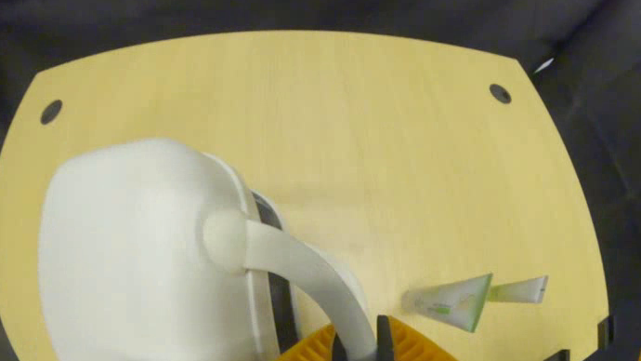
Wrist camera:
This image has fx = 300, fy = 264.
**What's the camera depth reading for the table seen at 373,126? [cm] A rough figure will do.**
Maybe 48 cm.

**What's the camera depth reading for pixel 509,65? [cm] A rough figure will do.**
Maybe 64 cm.

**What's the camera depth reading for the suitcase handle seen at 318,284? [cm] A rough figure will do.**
Maybe 11 cm.

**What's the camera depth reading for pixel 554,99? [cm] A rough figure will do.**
Maybe 73 cm.

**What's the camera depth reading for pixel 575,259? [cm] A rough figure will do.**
Maybe 42 cm.

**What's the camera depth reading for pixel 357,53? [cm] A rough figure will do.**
Maybe 55 cm.

